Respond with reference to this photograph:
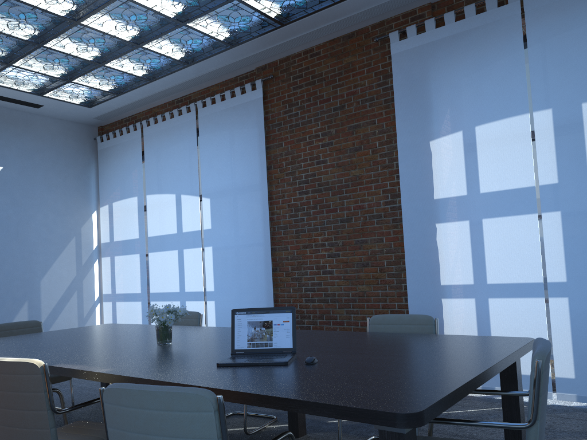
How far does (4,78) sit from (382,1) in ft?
16.2

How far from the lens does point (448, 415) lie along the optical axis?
14.2 ft

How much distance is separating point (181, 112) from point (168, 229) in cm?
178

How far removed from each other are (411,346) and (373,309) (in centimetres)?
264

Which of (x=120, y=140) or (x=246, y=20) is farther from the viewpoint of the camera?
(x=120, y=140)

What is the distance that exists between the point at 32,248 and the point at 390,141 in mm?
5736

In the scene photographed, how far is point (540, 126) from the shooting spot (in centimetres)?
457

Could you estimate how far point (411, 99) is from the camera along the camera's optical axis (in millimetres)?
5314

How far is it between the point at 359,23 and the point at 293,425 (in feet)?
14.1

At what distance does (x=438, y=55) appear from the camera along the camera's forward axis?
203 inches

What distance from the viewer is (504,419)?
3.03 meters

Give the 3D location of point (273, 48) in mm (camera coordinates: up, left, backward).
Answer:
(2326, 240, -6174)

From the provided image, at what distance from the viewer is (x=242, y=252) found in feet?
22.1

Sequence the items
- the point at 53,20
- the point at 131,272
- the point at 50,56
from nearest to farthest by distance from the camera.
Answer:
the point at 53,20 → the point at 50,56 → the point at 131,272

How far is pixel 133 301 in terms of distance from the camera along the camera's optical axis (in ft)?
26.7

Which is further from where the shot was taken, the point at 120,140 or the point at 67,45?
the point at 120,140

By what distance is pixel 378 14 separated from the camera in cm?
546

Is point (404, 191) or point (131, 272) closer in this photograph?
point (404, 191)

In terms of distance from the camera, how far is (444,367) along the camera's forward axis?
2376mm

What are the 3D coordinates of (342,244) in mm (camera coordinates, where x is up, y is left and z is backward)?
(-54, -568, -5890)

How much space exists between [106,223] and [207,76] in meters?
3.27

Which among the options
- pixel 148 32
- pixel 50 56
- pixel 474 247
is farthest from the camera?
pixel 50 56

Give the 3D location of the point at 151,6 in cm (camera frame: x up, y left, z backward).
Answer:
(235, 143, -508)
